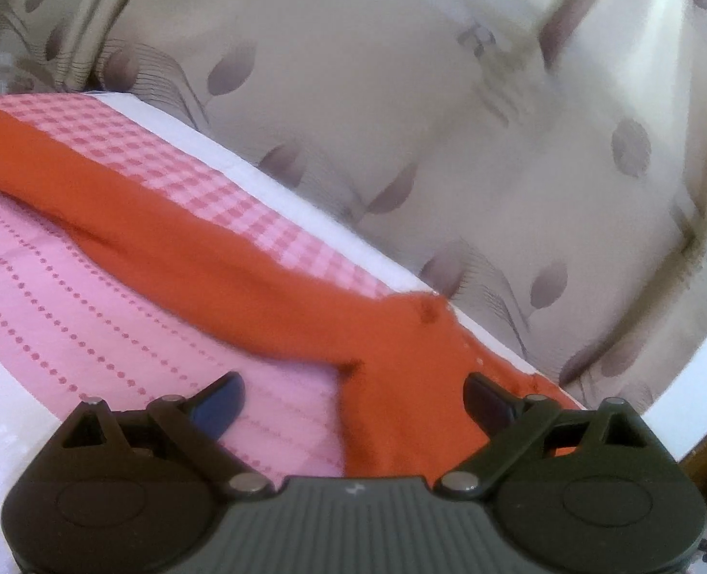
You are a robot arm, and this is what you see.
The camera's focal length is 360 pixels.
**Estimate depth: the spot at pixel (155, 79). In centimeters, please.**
35.5

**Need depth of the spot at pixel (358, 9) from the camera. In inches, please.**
12.6

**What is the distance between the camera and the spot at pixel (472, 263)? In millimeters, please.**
436

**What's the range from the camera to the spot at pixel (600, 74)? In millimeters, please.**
311

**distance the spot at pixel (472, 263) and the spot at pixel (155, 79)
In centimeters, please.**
48.8

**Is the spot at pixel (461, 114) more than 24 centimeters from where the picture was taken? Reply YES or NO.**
YES

